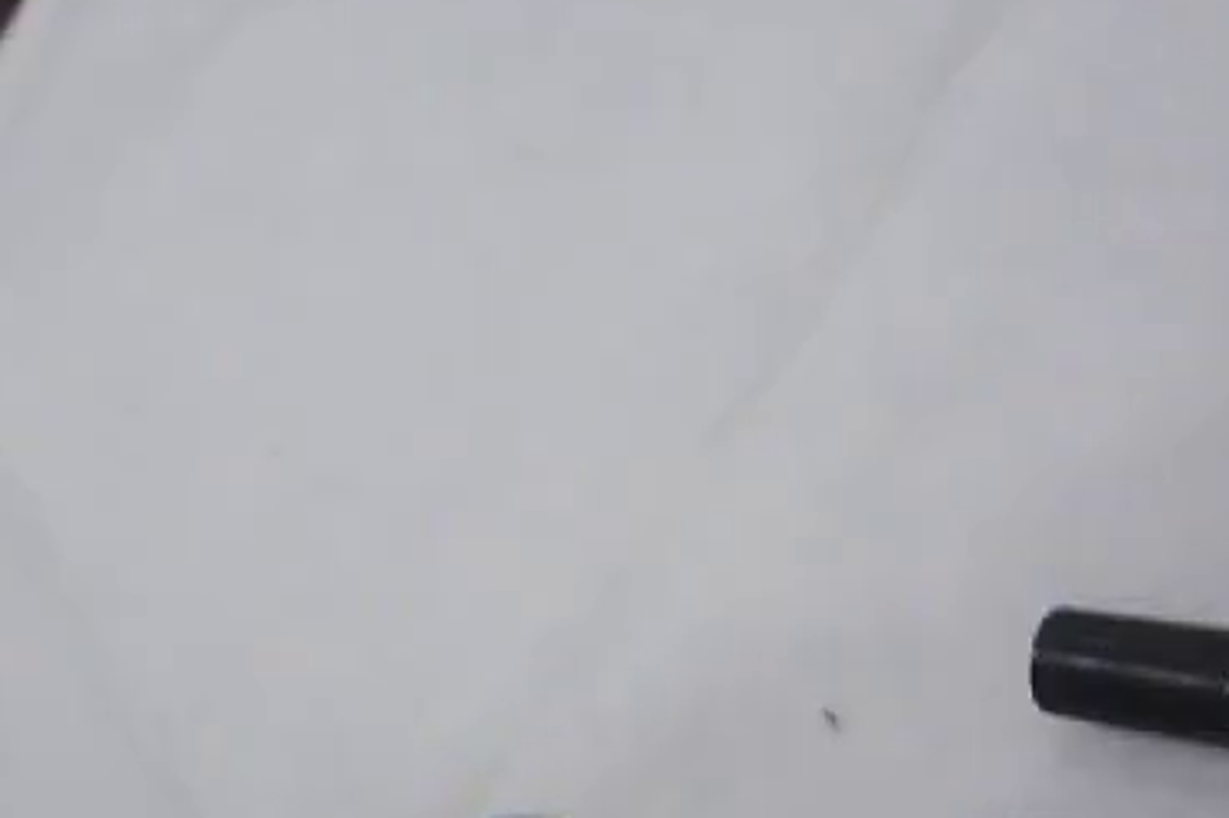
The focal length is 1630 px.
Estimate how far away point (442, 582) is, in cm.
35.5
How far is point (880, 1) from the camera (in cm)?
32.8
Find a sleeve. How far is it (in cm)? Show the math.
Position in the image: (1153, 679)
Opposite edges: (1150, 731), (1165, 622)
Size in the image = sqrt((1165 - 1150)**2 + (731 - 622)**2) = 110 px
Actual size ~ 1.7 cm
Depth = focal length * actual size / size in the image = 1630 * 1.7 / 110 = 25.2 cm
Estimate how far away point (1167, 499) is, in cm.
26.3
